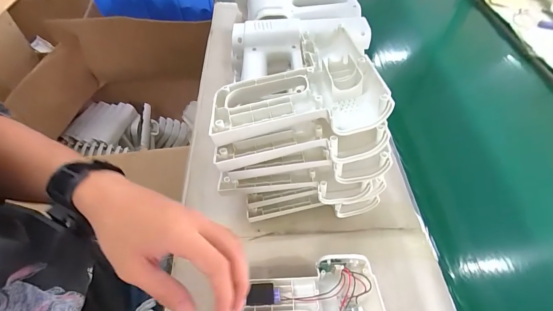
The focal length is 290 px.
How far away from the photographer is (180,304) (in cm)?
23.4

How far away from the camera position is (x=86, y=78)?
111.8 centimetres

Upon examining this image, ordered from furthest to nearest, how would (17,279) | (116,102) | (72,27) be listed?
(116,102), (72,27), (17,279)

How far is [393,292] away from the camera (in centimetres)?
35.4

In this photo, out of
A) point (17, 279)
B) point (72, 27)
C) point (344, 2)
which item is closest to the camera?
point (17, 279)

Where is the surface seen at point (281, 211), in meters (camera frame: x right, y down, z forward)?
(0.007, 0.076, 0.398)

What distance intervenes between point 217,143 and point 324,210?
19.4 centimetres

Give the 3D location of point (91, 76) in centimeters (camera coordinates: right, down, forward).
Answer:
(-70.9, -30.2, 112.7)

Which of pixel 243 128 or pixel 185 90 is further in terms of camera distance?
pixel 185 90

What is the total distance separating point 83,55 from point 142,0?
0.31 meters

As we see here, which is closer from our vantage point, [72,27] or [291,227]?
[291,227]

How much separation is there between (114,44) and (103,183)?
99.2 cm

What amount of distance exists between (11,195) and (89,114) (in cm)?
106.0

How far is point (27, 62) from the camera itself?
3.355ft

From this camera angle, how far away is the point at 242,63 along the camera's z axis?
1.497 feet

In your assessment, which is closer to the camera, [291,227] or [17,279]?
[17,279]

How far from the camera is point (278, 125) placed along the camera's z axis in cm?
29.3

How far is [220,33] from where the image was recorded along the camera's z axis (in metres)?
0.68

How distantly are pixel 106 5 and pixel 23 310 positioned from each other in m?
1.26

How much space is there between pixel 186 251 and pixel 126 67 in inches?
44.11

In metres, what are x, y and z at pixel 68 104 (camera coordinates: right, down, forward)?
(-0.795, -0.196, 1.120)

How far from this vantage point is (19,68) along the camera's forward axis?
101.5cm

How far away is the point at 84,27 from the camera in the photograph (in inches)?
39.61
